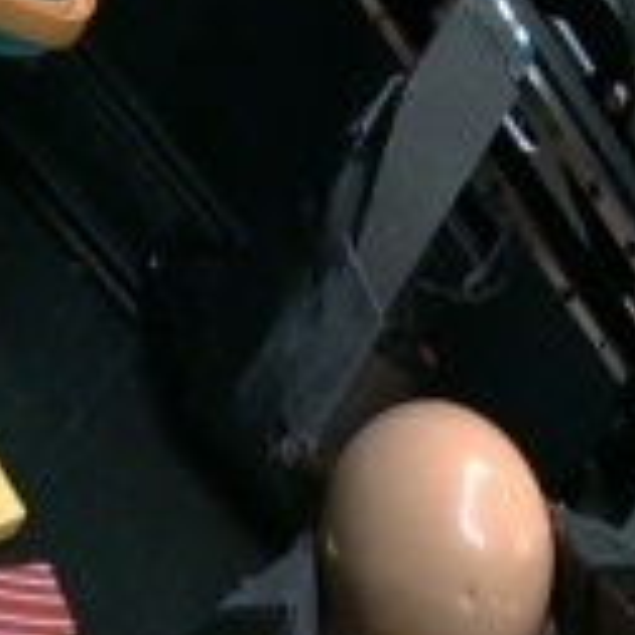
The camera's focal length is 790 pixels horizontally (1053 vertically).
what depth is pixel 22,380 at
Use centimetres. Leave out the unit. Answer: 39.2
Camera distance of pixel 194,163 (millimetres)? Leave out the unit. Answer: 638
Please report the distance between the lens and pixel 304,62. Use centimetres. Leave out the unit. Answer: 60.2
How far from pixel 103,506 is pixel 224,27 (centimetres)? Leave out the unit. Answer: 32.1
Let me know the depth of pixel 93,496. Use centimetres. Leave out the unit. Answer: 37.8
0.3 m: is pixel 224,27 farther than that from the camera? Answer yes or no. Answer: yes
